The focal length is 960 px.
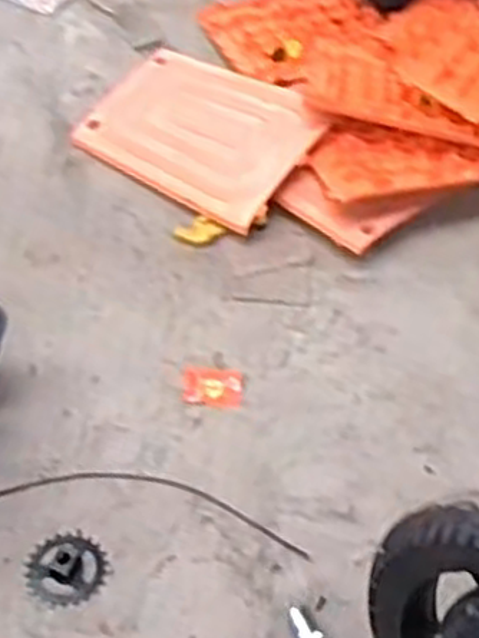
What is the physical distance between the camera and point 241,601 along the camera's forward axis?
39.48 inches

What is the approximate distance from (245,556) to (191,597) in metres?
0.08

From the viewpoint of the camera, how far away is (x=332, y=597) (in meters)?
1.02

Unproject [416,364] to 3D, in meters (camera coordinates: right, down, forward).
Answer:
(0.231, 0.061, 1.252)

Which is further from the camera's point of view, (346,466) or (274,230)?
(274,230)

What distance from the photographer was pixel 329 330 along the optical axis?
4.191ft

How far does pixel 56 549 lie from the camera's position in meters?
1.03

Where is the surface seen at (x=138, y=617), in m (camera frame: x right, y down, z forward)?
(-0.108, 0.315, 0.987)

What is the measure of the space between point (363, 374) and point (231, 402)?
17.7 cm

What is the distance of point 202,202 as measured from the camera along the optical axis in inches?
54.37

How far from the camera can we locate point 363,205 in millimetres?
1351

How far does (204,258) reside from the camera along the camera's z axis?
1344mm

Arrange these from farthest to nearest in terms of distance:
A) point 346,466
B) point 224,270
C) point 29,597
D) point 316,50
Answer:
point 316,50 > point 224,270 > point 346,466 > point 29,597

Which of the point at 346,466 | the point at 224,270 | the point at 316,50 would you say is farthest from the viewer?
the point at 316,50

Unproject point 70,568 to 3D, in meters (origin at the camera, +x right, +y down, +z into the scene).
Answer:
(-0.182, 0.269, 1.014)

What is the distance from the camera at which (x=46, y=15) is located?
5.643 feet

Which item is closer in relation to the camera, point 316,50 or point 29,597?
point 29,597

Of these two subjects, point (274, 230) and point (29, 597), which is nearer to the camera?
point (29, 597)

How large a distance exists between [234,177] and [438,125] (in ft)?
0.98

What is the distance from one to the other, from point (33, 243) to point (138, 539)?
48.5cm

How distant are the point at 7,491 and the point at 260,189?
55.3cm

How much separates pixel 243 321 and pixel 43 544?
40.2cm

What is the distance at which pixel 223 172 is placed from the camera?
139.7cm
